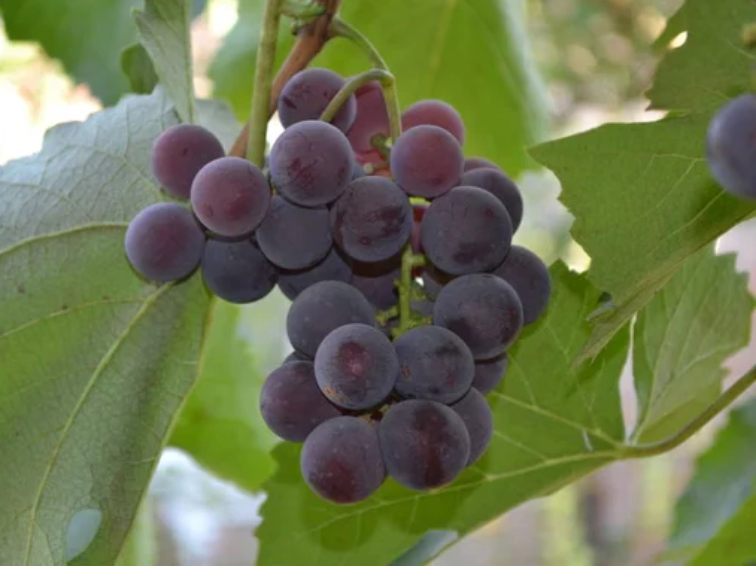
Estimate the distance between the camera and the grape bunch. Measure in mm. Digits only.
330
is the round grape at (422, 444) more distant from the lens than the green leaf at (688, 343)
No.
Relative to the camera, is the spot at pixel (190, 359) nearer than the spot at pixel (416, 429)?
No.
The spot at pixel (60, 283) — depth (mm)? Digits only.
363
How far is the spot at pixel (691, 365) from where the picture was taken (mm)? Digits only.
417
Find the real distance, not the image one, between the green leaf at (688, 343) and the round grape at (422, 444). Measure in mm. Digits only.
136
how far between the grape bunch at (358, 277) and the spot at pixel (416, 429)
Measure in mm. Digits only.
42
